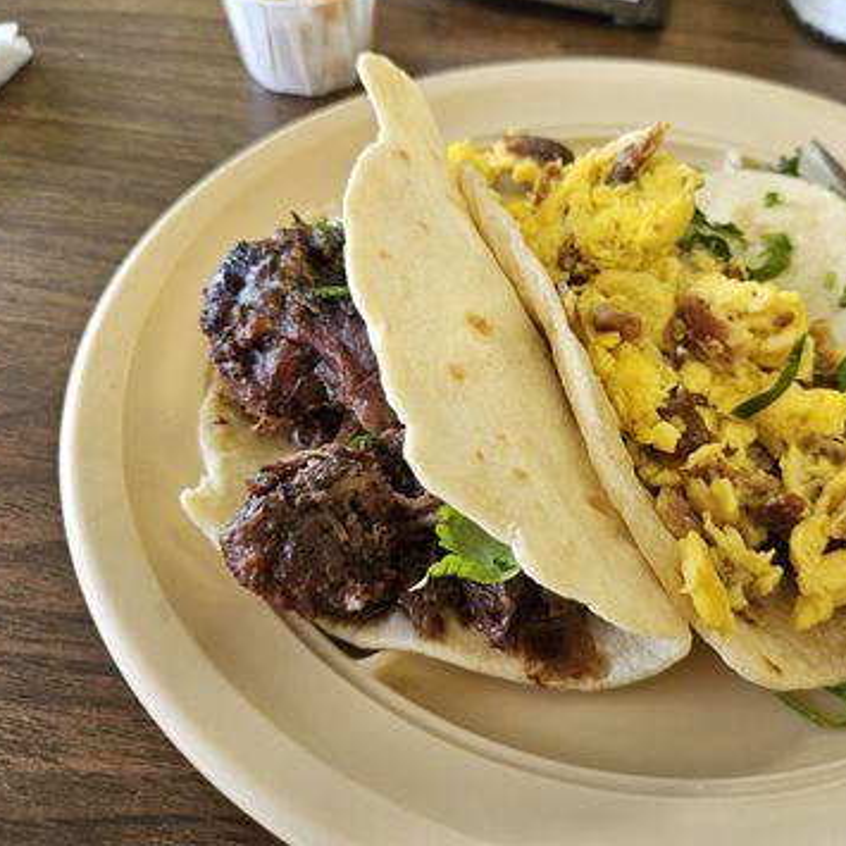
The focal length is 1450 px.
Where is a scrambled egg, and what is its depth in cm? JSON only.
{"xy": [699, 387], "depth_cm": 29.5}
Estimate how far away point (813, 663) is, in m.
0.265
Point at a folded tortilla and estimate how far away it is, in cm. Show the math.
Location: (463, 413)
Endpoints: (363, 60), (592, 689)
Size in pixels = √((592 − 363)² + (689 − 60)²) = 669 px
Actual size ≈ 12.3 cm
Distance = focal length × actual size / size in pixels = 1450 × 12.3 / 669 = 26.7 cm
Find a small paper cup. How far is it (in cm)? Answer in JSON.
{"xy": [299, 5], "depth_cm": 38.5}
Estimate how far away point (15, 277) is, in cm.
34.1
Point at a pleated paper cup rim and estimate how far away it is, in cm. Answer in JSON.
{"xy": [308, 1], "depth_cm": 39.1}
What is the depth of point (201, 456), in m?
0.292
